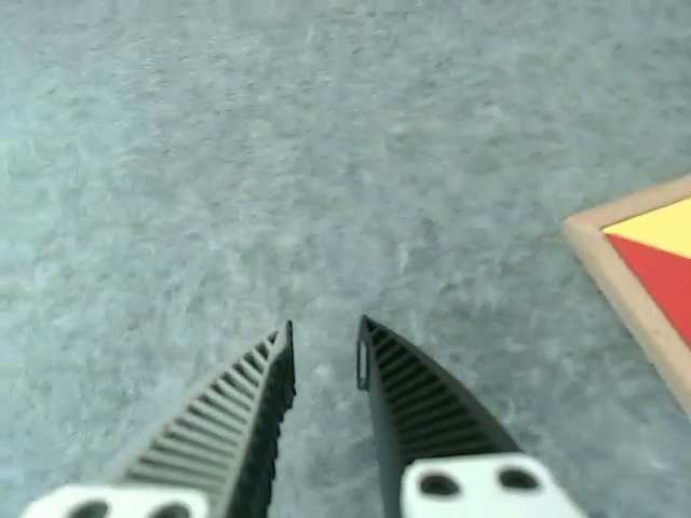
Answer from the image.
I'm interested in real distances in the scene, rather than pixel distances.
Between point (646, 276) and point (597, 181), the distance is 4.9 cm.
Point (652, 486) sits 15.4 cm from the camera.
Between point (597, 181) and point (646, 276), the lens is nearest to point (646, 276).
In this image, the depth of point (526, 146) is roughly 21.6 cm.
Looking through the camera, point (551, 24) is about 25.1 cm away.
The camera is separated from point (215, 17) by 26.7 cm.
